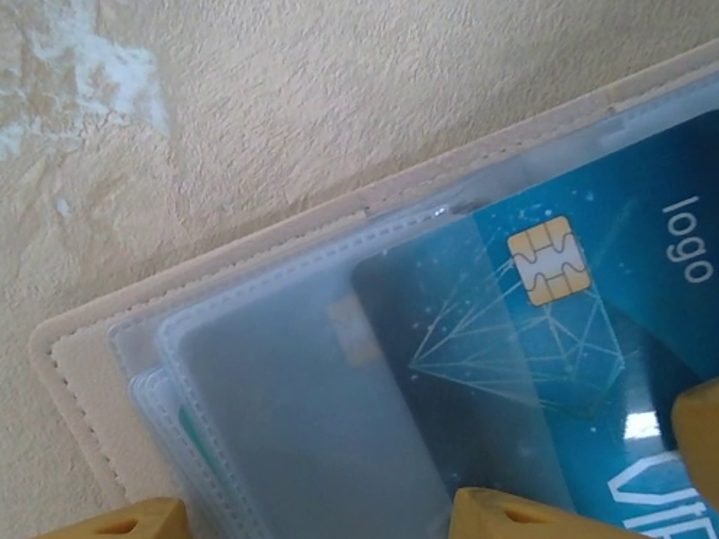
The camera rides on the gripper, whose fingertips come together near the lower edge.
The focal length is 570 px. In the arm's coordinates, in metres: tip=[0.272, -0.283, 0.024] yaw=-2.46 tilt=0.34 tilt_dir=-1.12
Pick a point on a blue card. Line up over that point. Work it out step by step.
Blue card: pixel (544, 325)
Where the gripper would land: (314, 503)
Gap right in the picture ≈ 0.036 m
Gap up in the picture ≈ 0.032 m
Picture right, in the arm's axes = (cos(yaw), sin(yaw)) = (cos(-2.46), sin(-2.46)) = (-0.777, -0.630)
Picture up, in the arm's axes = (-sin(yaw), cos(yaw)) = (0.630, -0.777)
Move = gap right * picture right + gap up * picture up = 0.036 * (-0.777, -0.630) + 0.032 * (0.630, -0.777) = (-0.008, -0.048) m
New position = tip + move = (0.272, -0.283) + (-0.008, -0.048) = (0.264, -0.331) m
Length of the move = sqrt((-0.008)^2 + (-0.048)^2) = 0.049 m
Already lined up (within 0.02 m)? 0.049 >= 0.02, so no
